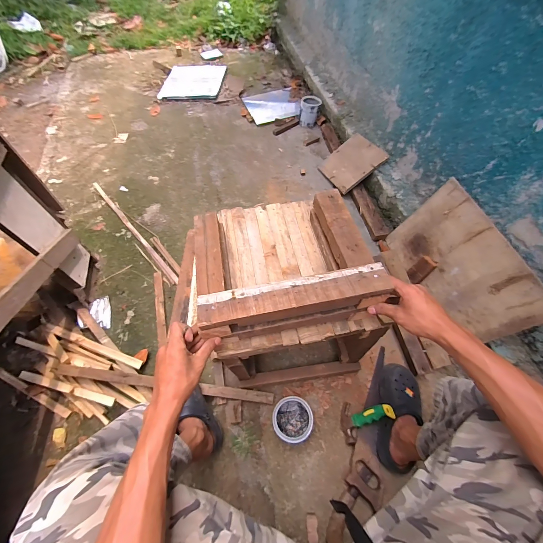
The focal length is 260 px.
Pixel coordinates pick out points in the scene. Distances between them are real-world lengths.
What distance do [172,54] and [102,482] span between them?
2801mm

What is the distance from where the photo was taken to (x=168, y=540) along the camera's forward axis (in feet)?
1.158

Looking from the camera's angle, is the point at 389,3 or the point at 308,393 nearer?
the point at 308,393

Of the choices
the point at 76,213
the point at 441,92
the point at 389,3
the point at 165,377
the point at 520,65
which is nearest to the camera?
the point at 165,377

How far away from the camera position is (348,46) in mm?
1328

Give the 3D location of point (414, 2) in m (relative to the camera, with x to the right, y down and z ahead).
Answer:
(0.481, -0.906, 0.890)

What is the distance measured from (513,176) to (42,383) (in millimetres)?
1547

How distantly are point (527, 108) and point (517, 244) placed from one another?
34.4 cm

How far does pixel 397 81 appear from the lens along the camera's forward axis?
1053 mm

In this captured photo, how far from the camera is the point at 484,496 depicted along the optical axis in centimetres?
35.6

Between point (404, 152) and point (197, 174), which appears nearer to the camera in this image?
point (404, 152)

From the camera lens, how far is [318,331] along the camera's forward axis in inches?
21.15

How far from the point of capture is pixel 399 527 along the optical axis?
406 millimetres

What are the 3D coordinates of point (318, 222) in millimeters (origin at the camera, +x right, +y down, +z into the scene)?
(109, -114, 616)

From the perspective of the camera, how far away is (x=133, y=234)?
1197 mm

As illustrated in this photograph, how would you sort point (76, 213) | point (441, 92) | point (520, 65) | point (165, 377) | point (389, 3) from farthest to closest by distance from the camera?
1. point (76, 213)
2. point (389, 3)
3. point (441, 92)
4. point (520, 65)
5. point (165, 377)

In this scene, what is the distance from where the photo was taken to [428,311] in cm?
42.2

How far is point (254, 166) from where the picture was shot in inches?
55.82

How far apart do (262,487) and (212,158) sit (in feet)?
4.835

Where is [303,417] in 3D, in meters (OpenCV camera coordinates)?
(0.097, 0.447, 0.808)

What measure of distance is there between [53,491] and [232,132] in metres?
1.664

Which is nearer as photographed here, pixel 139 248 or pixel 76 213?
pixel 139 248

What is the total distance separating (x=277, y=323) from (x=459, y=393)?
1.415 ft
